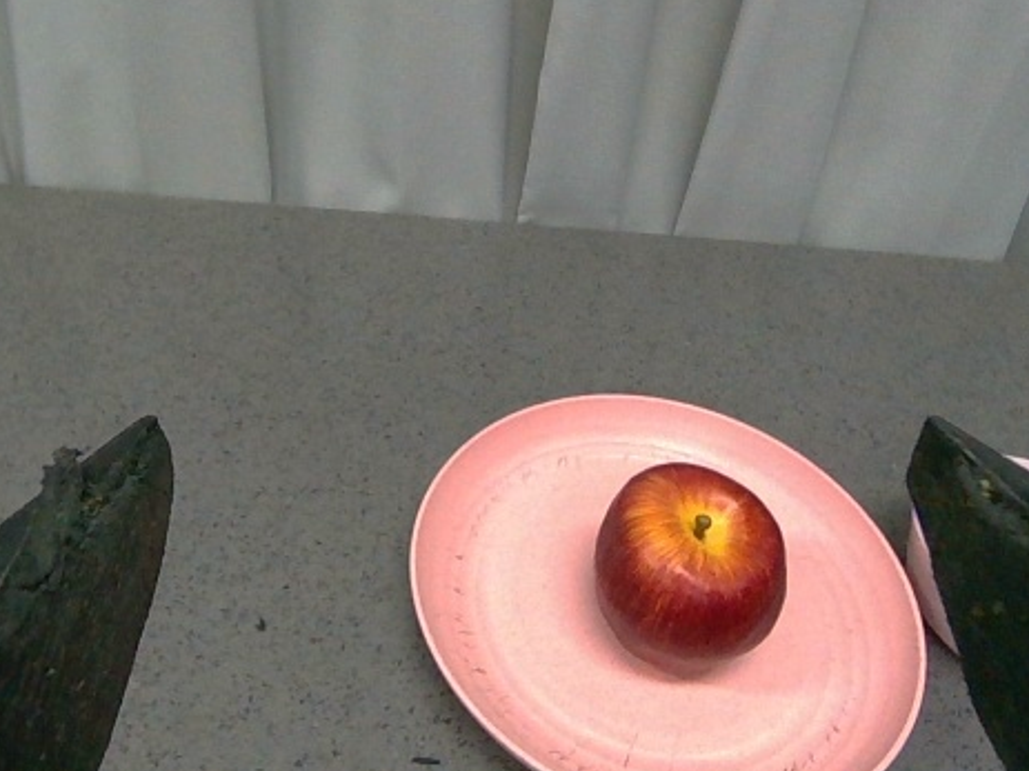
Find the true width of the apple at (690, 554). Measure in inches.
3.0 inches
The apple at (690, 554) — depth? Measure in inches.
13.7 inches
